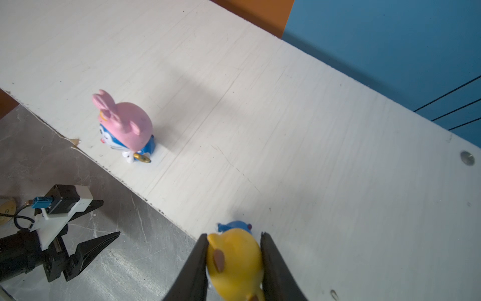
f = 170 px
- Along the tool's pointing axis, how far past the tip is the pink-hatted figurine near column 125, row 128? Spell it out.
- two centimetres
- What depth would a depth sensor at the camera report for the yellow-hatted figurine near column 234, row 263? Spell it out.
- seven centimetres
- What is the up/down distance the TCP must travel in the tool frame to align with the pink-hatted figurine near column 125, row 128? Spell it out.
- up six centimetres
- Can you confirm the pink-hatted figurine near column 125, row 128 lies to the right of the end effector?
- no
